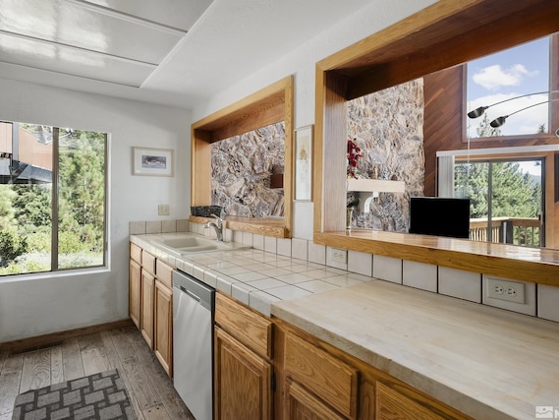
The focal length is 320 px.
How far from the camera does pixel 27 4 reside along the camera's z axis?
1.47m

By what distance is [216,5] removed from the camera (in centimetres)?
150

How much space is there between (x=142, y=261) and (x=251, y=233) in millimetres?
960

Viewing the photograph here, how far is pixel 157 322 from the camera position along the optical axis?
87.5 inches

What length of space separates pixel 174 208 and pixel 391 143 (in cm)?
380

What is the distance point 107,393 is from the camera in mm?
1975

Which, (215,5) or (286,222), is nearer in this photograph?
(215,5)

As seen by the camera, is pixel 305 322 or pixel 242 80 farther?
pixel 242 80

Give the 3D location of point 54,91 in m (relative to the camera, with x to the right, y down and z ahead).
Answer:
(-1.88, -0.98, 2.63)

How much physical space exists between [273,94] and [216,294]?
4.44 feet

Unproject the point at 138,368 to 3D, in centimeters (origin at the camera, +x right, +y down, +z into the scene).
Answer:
(-102, 114, 228)

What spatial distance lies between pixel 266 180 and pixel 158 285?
81.8 inches

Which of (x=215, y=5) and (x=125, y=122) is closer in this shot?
(x=215, y=5)

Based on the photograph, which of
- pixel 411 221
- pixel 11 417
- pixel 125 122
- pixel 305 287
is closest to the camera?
pixel 305 287

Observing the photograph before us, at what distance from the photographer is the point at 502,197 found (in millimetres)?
5647

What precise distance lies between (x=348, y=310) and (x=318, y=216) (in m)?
0.77

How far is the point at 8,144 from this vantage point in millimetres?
2536

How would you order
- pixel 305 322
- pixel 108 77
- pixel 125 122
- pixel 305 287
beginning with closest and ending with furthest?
1. pixel 305 322
2. pixel 305 287
3. pixel 108 77
4. pixel 125 122

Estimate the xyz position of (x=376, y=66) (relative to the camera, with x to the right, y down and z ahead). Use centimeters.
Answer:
(50, -74, 167)

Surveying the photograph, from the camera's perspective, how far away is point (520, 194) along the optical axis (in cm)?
548

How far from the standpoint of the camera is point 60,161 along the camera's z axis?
109 inches

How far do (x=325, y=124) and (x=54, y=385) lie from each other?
2.37 m

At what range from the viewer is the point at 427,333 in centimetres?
90
